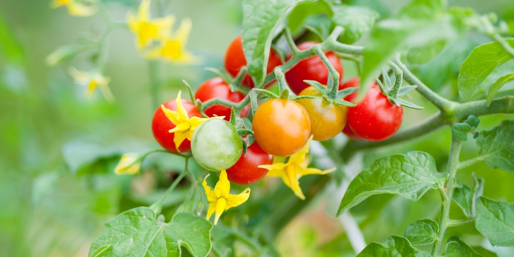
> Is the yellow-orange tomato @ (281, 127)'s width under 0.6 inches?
no
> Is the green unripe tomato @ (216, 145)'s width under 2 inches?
yes
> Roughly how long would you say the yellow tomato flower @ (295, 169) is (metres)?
0.035 metres
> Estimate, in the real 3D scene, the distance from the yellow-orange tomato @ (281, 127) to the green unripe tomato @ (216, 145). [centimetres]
3.0 centimetres
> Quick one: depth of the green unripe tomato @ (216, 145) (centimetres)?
28.0 centimetres
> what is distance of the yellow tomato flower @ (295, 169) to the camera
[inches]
12.7 inches
